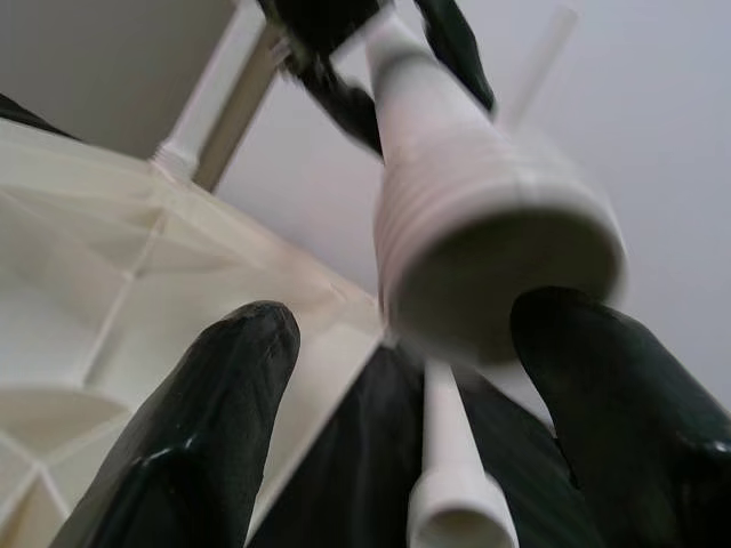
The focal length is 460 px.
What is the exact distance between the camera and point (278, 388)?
0.09m

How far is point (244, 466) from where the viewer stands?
0.223 feet

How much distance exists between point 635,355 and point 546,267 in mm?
28

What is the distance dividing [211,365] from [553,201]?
62mm

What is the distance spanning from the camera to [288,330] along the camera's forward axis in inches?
3.61

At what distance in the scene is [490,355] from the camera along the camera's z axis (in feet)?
0.35

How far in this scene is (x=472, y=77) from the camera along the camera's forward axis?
0.18 meters

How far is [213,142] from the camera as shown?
23.78 inches

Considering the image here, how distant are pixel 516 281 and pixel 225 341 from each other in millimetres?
57

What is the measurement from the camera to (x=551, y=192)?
0.266ft

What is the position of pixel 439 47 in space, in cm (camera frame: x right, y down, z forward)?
(2.8, -8.6, 18.2)

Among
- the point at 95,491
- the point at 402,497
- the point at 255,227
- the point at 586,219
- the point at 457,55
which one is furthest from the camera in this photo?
the point at 255,227

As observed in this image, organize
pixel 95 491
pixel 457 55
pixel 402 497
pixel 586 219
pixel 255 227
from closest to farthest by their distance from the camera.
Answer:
pixel 95 491 < pixel 586 219 < pixel 457 55 < pixel 402 497 < pixel 255 227

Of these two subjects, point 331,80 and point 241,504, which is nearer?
point 241,504

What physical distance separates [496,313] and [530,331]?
0.01m

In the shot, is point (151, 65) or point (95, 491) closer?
point (95, 491)

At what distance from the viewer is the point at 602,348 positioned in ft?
0.23

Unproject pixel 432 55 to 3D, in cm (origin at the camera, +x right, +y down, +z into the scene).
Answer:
(2.6, -8.4, 18.3)

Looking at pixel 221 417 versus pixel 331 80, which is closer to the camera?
pixel 221 417

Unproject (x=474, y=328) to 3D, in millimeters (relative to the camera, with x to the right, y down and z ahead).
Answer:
(24, 13, 102)

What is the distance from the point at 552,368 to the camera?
8.2 cm

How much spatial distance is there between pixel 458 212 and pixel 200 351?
0.158 ft
